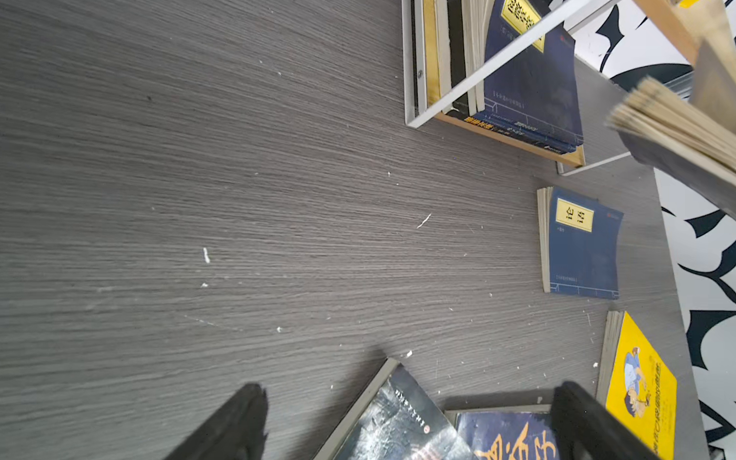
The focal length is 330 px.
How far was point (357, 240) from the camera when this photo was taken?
0.284 metres

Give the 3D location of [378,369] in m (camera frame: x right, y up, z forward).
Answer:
(0.011, -0.107, 0.276)

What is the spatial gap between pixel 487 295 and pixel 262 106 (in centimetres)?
27.9

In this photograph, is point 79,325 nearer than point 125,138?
Yes

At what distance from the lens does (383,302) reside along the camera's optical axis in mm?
288

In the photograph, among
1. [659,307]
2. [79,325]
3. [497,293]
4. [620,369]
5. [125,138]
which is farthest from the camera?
[659,307]

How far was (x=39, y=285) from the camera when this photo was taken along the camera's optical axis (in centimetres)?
19.4

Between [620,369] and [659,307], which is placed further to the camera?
[659,307]

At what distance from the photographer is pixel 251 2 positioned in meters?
0.271

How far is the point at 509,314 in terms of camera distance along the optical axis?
36.0 centimetres

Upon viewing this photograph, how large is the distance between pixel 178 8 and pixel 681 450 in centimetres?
87.7

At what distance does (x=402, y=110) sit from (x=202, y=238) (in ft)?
0.696

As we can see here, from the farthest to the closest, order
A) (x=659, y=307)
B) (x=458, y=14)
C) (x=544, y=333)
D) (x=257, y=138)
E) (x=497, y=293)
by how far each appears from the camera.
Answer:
(x=659, y=307), (x=544, y=333), (x=497, y=293), (x=458, y=14), (x=257, y=138)

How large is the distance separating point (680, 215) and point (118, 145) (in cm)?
97.4

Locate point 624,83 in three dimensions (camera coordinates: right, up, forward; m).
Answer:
(0.598, 0.320, 0.681)

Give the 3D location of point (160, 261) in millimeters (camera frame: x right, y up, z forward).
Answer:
(-125, -17, 219)

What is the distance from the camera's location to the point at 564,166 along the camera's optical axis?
1.534ft

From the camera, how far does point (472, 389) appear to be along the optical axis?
1.049 ft

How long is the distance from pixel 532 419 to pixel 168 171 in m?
0.380

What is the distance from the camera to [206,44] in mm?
250

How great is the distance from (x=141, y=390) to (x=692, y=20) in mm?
421

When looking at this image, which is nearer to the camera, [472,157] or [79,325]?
[79,325]

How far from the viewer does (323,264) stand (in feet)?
0.875
